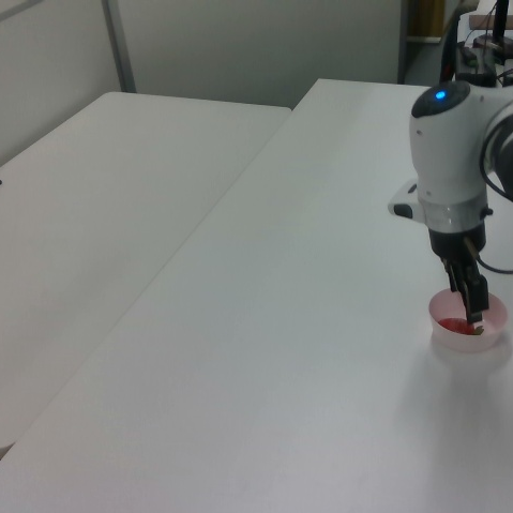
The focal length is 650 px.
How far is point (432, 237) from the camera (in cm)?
89.3
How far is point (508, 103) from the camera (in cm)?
77.4
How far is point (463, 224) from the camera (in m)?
0.839
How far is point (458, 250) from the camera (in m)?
0.874
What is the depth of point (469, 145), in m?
0.773
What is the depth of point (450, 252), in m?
0.880
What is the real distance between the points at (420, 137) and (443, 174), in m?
0.054
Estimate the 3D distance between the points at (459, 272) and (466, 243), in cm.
5.4
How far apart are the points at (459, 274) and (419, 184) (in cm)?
15.1
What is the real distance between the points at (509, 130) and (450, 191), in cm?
10.3
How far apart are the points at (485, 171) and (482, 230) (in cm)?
8.8
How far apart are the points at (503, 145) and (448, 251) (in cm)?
18.3
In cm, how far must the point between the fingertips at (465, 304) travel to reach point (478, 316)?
5.2
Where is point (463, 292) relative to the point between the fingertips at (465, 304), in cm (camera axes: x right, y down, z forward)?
-2.2, -2.2, -6.7
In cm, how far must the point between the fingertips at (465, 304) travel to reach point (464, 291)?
7.4
